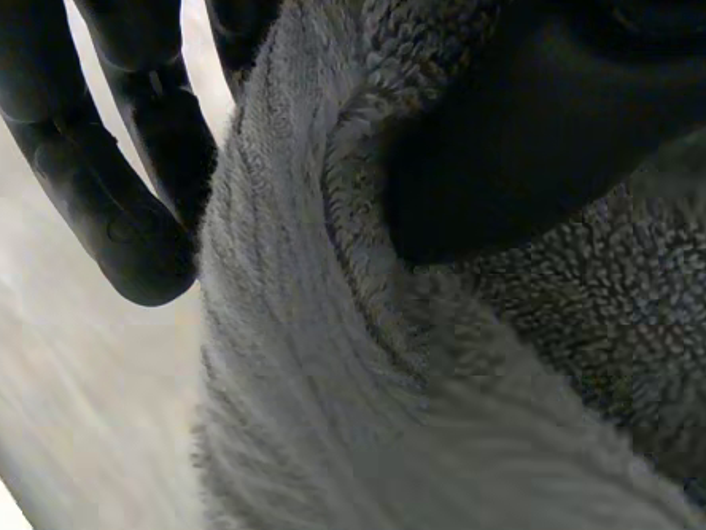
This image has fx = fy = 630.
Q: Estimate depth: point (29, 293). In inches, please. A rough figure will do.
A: 24 inches
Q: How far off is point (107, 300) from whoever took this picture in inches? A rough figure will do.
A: 24 inches
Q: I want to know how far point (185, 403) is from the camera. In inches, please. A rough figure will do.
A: 23 inches
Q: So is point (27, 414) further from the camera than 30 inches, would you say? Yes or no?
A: No
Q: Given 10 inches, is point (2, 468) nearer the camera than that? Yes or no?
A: No
